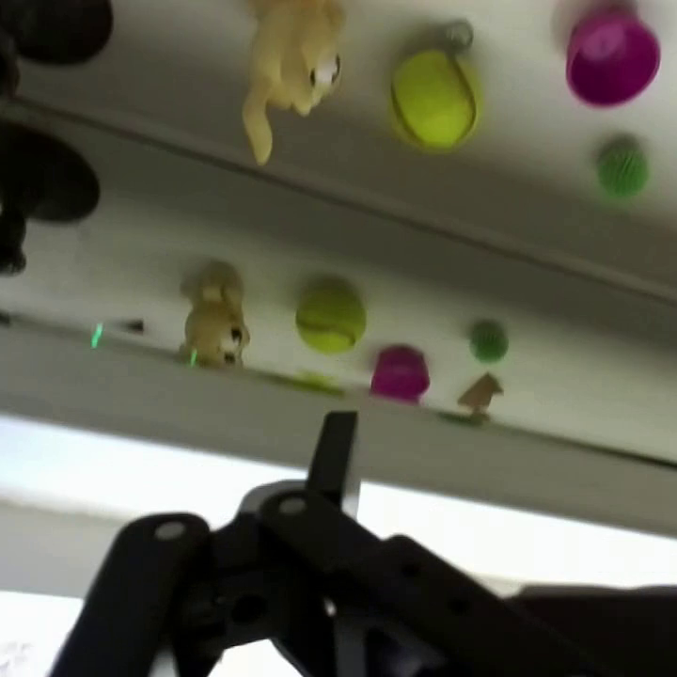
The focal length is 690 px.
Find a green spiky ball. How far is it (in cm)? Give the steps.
Pixel: (621, 168)
Edges: (615, 135), (628, 197)
Size in pixels = sqrt((628 - 615)^2 + (197 - 135)^2) = 63 px
Actual size ≈ 4.8 cm
Depth = focal length * actual size / size in pixels = 690 * 4.8 / 63 = 52.6 cm
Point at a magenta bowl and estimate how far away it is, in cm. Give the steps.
Pixel: (612, 61)
Edges: (567, 55), (660, 55)
Size in pixels = 660 - 567 = 93 px
Actual size ≈ 5.7 cm
Depth = focal length * actual size / size in pixels = 690 * 5.7 / 93 = 42.3 cm
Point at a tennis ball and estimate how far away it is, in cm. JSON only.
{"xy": [434, 101], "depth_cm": 43.5}
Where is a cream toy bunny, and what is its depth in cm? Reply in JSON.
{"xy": [297, 55], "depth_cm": 36.8}
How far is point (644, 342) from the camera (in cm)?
70.0
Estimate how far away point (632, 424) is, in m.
0.80
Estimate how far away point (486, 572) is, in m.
0.45
